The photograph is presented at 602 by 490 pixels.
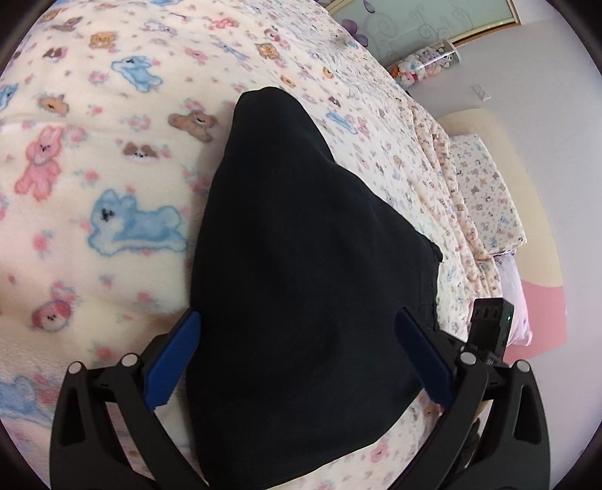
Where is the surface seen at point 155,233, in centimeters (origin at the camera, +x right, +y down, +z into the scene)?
(-6.8, -0.6, 9.3)

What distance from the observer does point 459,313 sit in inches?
20.17

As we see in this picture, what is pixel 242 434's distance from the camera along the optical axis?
0.091 metres

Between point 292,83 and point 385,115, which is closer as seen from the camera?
point 292,83

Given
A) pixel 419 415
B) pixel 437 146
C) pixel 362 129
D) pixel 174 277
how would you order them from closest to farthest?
1. pixel 174 277
2. pixel 419 415
3. pixel 362 129
4. pixel 437 146

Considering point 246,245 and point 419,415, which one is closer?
point 246,245

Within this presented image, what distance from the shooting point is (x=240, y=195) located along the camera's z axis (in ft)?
0.372

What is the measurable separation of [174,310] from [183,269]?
2.0 centimetres

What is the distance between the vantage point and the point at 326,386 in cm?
12.6

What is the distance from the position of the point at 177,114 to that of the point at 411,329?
189mm

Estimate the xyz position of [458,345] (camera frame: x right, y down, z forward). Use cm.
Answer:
(18.7, 11.7, 20.8)

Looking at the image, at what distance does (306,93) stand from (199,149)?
0.195 meters

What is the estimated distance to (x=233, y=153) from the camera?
12.1 cm

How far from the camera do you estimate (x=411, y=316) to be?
95 mm

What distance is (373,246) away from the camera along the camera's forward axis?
0.173 metres

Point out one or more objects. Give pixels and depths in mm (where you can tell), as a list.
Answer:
- pillow [485, 195]: 812 mm
- black pants [301, 286]
- bed [93, 180]

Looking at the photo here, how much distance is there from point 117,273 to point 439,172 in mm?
1025

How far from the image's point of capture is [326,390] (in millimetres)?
125
